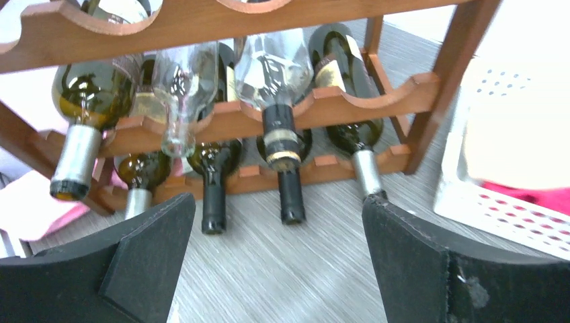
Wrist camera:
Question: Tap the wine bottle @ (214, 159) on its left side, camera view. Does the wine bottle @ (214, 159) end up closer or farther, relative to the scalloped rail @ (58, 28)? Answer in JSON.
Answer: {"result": "farther"}

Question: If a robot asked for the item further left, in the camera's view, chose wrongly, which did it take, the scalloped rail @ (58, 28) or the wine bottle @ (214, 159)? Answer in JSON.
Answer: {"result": "the wine bottle"}

